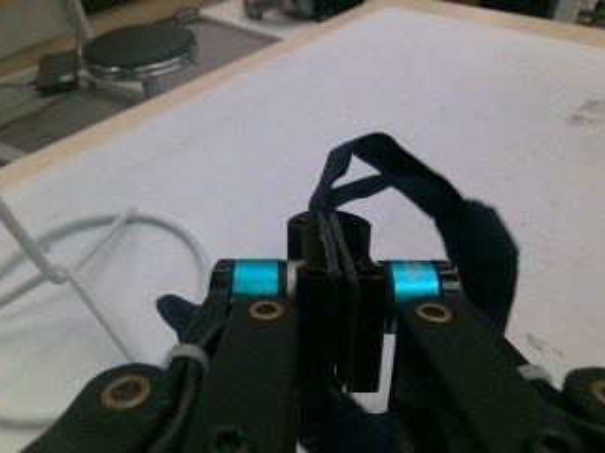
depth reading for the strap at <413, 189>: 0.122 meters
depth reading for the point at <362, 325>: 0.083 meters
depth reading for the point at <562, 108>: 0.351 meters
